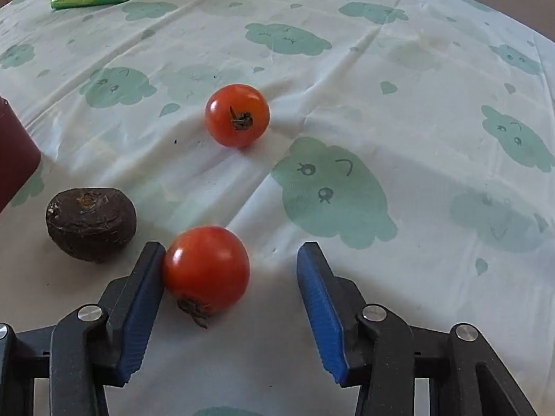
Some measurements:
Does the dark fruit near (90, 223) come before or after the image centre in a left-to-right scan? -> before
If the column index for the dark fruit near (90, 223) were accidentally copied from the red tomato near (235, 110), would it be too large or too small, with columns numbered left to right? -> too large
